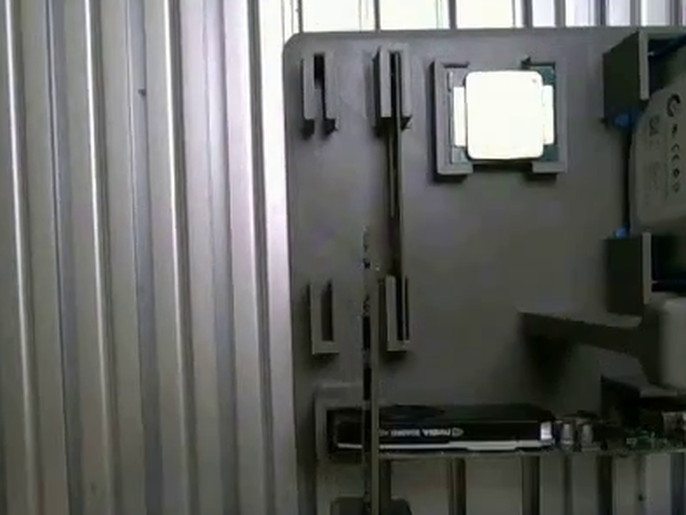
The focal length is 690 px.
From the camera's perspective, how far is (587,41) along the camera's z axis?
1.193 ft

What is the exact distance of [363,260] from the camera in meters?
0.335

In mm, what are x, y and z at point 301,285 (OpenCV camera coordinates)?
(-21, 15, 349)

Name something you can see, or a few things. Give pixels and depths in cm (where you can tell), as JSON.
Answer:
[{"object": "long holder groove", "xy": [390, 191], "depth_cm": 34.9}, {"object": "square processor", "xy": [505, 119], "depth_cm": 34.4}, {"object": "fixture plate", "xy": [491, 278], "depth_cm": 35.3}, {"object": "ram", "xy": [372, 419]}]

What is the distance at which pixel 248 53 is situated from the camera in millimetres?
358

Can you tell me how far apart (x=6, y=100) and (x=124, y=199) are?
0.078m

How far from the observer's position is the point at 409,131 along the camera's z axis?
35.4 cm

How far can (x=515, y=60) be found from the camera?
0.360 meters

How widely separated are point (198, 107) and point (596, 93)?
20.2 centimetres

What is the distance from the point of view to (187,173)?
352 mm

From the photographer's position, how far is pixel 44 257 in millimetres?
344

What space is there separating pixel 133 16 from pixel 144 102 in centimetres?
4.4

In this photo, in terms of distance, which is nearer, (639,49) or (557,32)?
(639,49)

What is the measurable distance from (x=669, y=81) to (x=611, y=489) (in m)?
0.206

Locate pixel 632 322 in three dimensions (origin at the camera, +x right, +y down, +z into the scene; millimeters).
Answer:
(102, 23, 244)

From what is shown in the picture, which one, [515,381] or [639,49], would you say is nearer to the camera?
[639,49]

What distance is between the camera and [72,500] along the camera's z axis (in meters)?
0.337
